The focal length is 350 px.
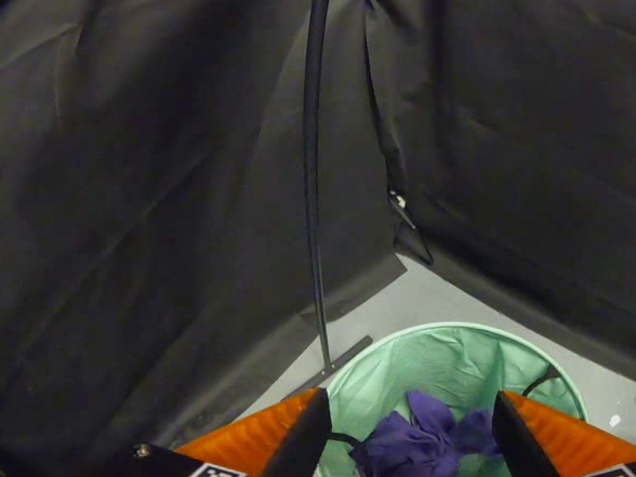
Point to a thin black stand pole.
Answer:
[314,127]

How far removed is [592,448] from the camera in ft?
0.225

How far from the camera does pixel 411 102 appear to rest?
0.634 metres

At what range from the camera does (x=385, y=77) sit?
0.595 m

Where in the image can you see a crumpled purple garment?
(419, 450)

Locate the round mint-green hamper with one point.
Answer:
[472,354]

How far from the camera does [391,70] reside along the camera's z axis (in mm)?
589

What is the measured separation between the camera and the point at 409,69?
22.89 inches

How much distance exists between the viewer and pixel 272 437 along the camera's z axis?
114 millimetres
